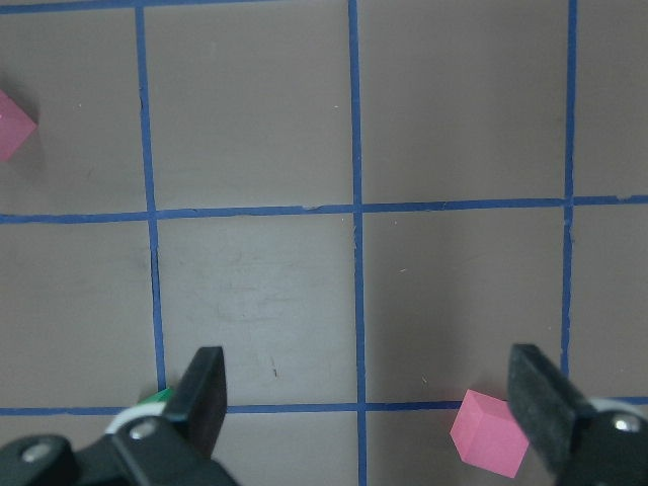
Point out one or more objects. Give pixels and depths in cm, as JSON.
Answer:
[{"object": "pink cube", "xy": [491, 433], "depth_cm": 50.1}]

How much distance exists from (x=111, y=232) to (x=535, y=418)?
52.6 cm

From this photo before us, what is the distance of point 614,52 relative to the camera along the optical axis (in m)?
0.518

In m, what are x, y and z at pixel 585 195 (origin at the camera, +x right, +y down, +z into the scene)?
(0.286, -0.051, 0.534)

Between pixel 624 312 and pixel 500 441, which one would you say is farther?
pixel 624 312

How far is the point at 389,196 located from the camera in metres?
0.539

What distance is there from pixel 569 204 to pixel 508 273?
104mm

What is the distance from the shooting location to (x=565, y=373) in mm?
555

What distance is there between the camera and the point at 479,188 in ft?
1.758

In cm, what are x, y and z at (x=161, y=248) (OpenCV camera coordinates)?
(-19.8, 0.8, 54.9)

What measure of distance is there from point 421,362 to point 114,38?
507 millimetres

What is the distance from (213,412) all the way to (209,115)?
0.457 meters

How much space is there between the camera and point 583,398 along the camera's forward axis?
11.1 centimetres

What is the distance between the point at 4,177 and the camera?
54.3 centimetres

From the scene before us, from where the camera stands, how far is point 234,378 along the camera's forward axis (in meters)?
0.562

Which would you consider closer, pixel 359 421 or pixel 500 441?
pixel 500 441

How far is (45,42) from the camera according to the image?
52.8 cm
